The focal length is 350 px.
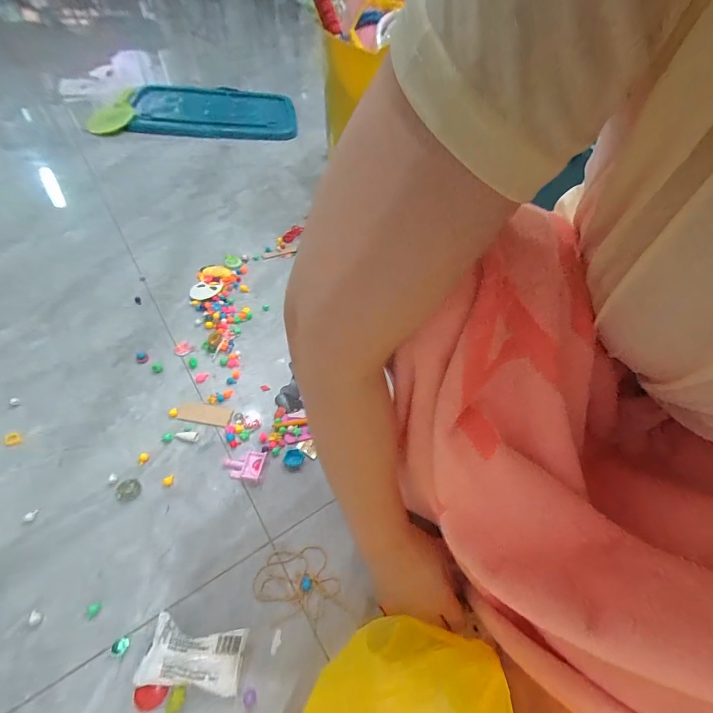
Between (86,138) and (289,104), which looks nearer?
(86,138)

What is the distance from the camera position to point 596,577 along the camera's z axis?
191 mm

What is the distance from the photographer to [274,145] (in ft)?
3.88

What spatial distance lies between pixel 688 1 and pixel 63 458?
675mm

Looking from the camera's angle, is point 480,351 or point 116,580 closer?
point 480,351

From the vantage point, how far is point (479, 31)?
0.12 metres

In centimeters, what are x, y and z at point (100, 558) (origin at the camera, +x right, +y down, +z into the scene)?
(-30.2, 24.1, 41.4)

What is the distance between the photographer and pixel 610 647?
0.545 feet

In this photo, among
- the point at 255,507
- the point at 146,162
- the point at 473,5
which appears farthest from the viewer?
the point at 146,162

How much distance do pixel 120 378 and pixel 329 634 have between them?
48.5cm

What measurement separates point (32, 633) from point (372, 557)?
0.37 meters

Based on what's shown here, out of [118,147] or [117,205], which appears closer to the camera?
[117,205]

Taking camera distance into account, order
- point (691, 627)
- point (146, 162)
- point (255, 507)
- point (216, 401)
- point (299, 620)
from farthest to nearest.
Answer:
point (146, 162)
point (216, 401)
point (255, 507)
point (299, 620)
point (691, 627)

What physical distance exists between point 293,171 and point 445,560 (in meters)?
1.09

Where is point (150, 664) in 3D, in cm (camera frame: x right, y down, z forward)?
(-20.5, 30.8, 34.4)

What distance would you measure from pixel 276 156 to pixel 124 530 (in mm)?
1112

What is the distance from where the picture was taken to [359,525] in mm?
321

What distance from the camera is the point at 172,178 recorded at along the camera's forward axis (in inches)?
39.75

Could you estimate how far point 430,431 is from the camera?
23.8 cm

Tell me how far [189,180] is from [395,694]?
3.794ft

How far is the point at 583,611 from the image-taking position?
0.596 ft

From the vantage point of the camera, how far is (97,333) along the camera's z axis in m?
0.63

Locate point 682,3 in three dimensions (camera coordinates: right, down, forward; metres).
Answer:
(0.099, -0.107, 0.106)
